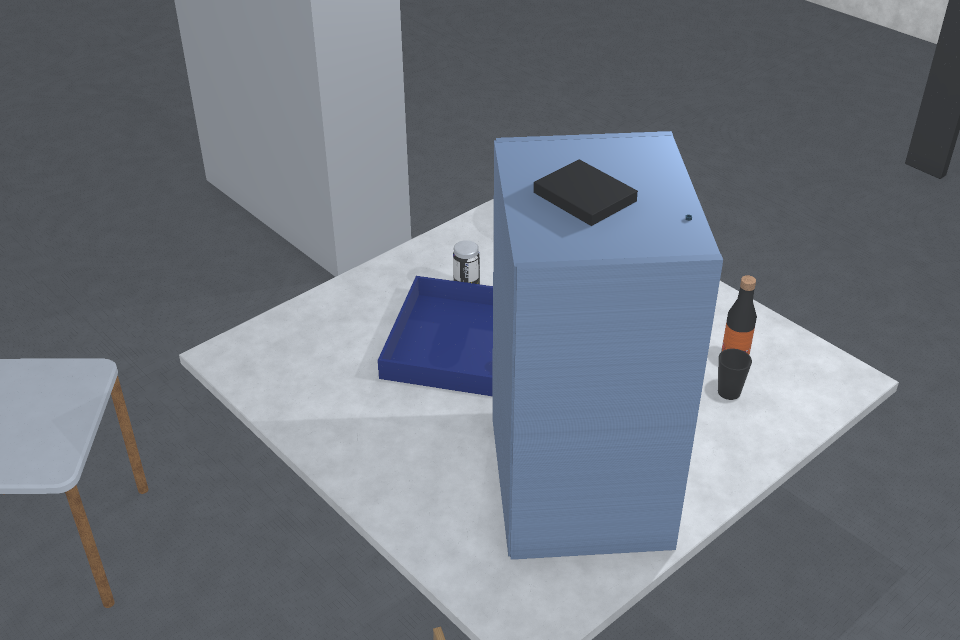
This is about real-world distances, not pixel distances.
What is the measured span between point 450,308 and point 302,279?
1.375m

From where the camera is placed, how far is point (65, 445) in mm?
2640

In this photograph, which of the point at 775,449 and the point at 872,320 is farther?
the point at 872,320

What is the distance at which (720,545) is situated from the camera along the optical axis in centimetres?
299.3

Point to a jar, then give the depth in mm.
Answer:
(466, 262), 2601 mm

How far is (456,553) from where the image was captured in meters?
2.083

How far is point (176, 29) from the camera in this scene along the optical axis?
5434 millimetres

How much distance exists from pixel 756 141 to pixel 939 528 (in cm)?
202.8

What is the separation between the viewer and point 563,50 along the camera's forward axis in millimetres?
5252

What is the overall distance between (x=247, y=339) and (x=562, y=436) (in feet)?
3.126

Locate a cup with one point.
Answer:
(732, 372)

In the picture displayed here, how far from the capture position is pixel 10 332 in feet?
12.073

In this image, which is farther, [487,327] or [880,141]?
[880,141]

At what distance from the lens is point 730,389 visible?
2376mm

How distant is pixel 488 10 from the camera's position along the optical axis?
5594 mm

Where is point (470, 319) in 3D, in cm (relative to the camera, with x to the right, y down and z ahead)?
(-2.2, -0.1, 260.5)

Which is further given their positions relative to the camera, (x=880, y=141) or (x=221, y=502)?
(x=880, y=141)

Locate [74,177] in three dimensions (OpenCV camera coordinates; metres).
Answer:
(-1.566, -0.550, 4.408)

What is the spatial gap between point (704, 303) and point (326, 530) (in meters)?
1.618
